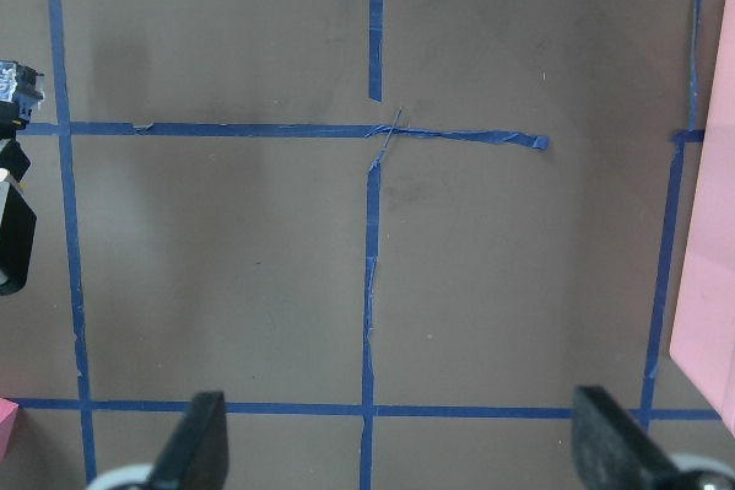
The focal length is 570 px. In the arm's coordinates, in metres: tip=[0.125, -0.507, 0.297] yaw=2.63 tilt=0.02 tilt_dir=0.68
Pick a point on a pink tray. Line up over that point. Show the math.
Pink tray: at (707, 345)
Spot straight below the gripper: (374, 224)
Error right in the picture ≈ 0.239 m
Error up in the picture ≈ -0.086 m
Picture right, in the arm's axes = (cos(yaw), sin(yaw)) = (cos(2.63), sin(2.63)) = (-0.872, 0.490)
Picture up, in the arm's axes = (-sin(yaw), cos(yaw)) = (-0.490, -0.872)
Move = error right × picture right + error up × picture up = 0.239 × (-0.872, 0.490) + (-0.086) × (-0.490, -0.872) = (-0.166, 0.192) m
New position = tip + move = (0.125, -0.507) + (-0.166, 0.192) = (-0.041, -0.315) m
Length of the move = √((-0.166)² + 0.192²) = 0.254 m
Already lined up (within 0.02 m)? 0.254 ≥ 0.02, so no
